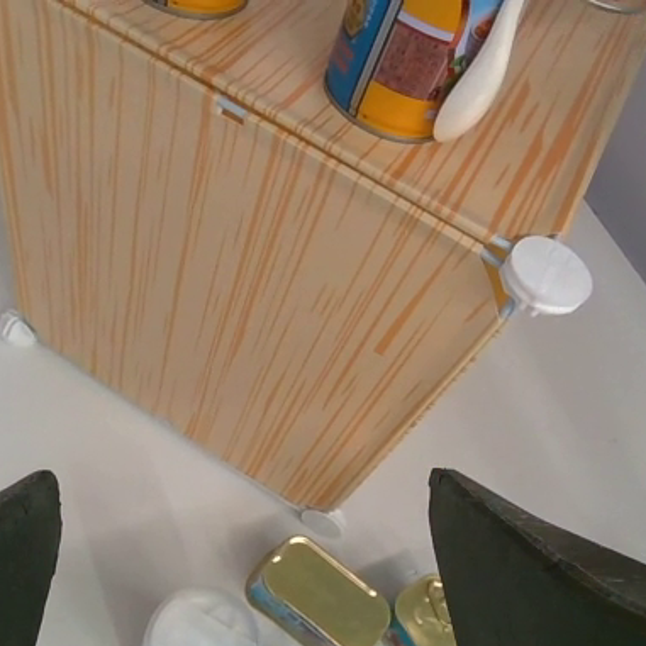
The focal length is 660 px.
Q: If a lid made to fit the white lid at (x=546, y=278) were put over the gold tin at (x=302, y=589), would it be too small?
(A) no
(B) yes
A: B
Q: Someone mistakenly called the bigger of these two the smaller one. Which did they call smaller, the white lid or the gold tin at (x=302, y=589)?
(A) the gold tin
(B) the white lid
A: A
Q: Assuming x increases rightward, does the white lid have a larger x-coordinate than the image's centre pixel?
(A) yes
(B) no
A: A
